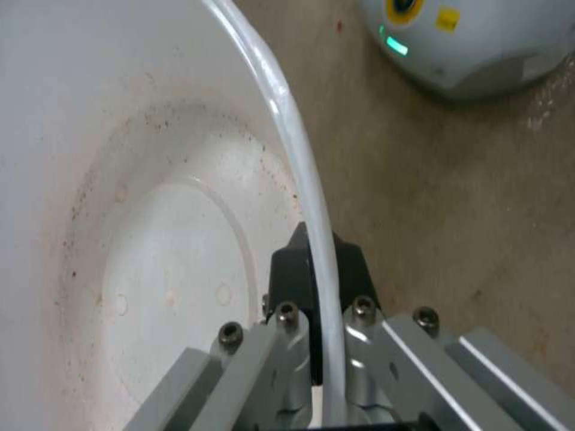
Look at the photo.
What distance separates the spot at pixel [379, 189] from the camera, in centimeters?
About 91.0 centimeters from the camera.
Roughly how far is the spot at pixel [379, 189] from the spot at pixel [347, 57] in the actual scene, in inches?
About 14.0 inches, straight-line.
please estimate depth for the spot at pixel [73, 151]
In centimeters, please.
The spot at pixel [73, 151] sits about 20.6 centimeters away.
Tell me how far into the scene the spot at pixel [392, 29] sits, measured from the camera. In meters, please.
I'd say 0.689 meters.
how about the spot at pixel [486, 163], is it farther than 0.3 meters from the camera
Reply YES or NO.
YES.
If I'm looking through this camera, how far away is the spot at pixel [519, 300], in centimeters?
Roughly 71.2 centimeters from the viewpoint.
